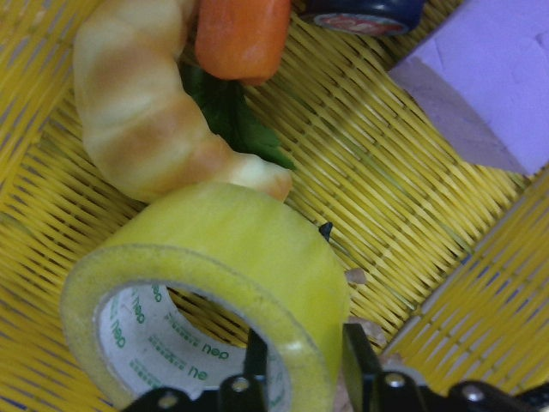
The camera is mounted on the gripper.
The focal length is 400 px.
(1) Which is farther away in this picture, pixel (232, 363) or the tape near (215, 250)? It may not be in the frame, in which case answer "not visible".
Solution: pixel (232, 363)
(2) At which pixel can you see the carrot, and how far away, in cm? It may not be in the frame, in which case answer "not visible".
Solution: (240, 34), 15.6 centimetres
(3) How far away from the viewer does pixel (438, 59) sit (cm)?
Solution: 14.1 centimetres
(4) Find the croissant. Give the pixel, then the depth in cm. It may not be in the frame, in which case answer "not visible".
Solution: (136, 120), 15.5 centimetres
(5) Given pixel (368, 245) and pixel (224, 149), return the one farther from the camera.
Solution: pixel (368, 245)
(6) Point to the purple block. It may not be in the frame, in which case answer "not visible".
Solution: (489, 87)
